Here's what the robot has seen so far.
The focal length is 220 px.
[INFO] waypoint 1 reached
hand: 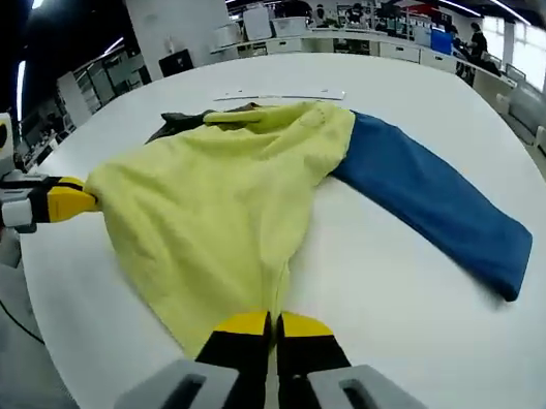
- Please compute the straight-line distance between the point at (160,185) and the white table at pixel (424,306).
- 23.1 cm
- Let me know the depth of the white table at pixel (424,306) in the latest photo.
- 11.6 cm
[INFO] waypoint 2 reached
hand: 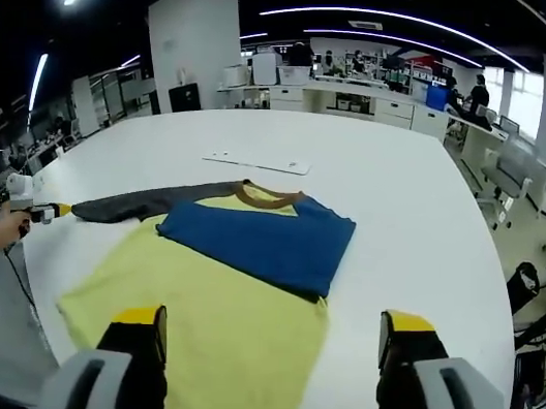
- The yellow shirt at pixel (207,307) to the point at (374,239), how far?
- 25.9 cm
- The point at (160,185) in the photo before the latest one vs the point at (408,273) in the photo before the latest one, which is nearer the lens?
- The point at (408,273) in the photo before the latest one
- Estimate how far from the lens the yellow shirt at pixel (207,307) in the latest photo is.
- 23.0 cm
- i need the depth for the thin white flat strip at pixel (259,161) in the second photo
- 54.3 cm
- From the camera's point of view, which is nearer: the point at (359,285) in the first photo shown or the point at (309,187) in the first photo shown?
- The point at (359,285) in the first photo shown
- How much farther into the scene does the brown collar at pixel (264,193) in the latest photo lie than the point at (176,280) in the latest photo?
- 15.5 cm
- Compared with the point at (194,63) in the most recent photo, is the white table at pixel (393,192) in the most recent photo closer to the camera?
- Yes
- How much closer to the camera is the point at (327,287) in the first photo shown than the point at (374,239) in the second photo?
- 17.0 cm
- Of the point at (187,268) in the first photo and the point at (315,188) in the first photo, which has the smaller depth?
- The point at (187,268) in the first photo
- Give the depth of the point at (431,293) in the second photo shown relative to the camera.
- 21.9 cm
